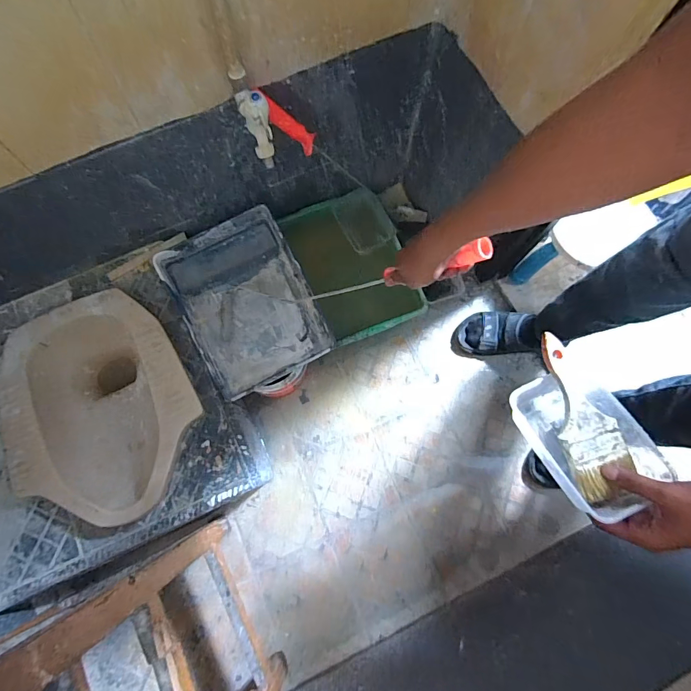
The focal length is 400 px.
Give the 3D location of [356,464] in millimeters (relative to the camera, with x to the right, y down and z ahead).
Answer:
(24, 305, 1012)

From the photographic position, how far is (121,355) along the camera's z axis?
38.40 inches

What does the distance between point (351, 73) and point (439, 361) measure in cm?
69.8

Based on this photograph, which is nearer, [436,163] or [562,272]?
[436,163]

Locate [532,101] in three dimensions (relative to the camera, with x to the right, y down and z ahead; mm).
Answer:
(292, -383, 647)

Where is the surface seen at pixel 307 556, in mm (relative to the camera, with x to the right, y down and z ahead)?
(-93, 508, 944)

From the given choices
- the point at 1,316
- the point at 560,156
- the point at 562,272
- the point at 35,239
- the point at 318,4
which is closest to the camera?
the point at 560,156

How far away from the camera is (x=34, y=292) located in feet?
2.841

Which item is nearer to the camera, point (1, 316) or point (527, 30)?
point (527, 30)

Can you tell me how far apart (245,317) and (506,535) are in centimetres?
80.4

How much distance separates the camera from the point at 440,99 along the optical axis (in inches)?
34.18

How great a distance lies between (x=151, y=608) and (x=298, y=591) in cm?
48.9

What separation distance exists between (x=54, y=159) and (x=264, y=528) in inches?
34.41

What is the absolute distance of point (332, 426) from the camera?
1034mm

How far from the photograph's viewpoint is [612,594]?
2.342 ft

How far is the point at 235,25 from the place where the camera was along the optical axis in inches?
23.47

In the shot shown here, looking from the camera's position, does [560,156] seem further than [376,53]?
No

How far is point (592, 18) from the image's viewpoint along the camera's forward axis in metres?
0.509

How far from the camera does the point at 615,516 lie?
45.6 cm

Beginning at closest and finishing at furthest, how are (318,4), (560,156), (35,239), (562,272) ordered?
(560,156) < (318,4) < (35,239) < (562,272)

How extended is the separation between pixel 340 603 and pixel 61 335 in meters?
0.878

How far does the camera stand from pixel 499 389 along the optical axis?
106.5 cm

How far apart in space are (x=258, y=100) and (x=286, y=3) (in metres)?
0.168
